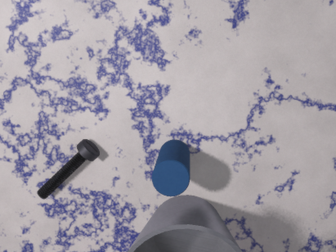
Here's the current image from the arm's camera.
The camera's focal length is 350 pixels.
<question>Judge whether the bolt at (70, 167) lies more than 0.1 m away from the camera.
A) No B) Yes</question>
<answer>B</answer>
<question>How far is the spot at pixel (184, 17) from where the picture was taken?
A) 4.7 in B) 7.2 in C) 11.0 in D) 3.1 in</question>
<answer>C</answer>
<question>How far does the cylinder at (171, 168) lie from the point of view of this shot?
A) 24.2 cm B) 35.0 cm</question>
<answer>A</answer>
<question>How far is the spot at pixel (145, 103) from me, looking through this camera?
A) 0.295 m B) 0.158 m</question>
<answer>A</answer>
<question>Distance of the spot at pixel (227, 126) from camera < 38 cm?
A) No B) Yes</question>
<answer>B</answer>
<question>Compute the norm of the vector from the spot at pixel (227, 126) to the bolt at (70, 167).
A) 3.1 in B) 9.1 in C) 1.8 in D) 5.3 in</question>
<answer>D</answer>
